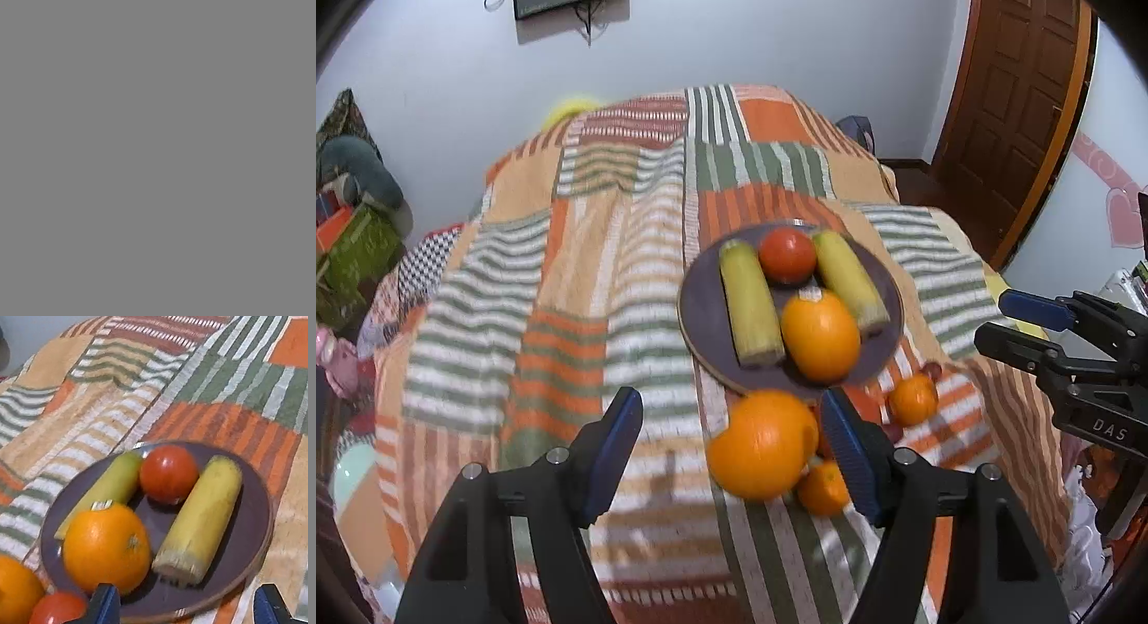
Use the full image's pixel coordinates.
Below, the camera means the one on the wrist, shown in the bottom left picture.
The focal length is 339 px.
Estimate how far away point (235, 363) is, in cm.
45.1
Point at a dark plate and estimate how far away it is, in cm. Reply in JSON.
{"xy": [249, 543], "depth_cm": 23.8}
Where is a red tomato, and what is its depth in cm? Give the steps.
Location: (167, 472)
Endpoints: (160, 503), (177, 445)
Apparent size = √((177 - 160)² + (503 - 445)²) = 60 px
Actual size ≈ 5.0 cm
Distance = focal length × actual size / apparent size = 339 × 5.0 / 60 = 28.2 cm
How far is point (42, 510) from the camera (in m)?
0.303
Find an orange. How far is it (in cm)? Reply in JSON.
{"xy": [106, 547], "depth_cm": 20.7}
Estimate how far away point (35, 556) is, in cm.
27.2
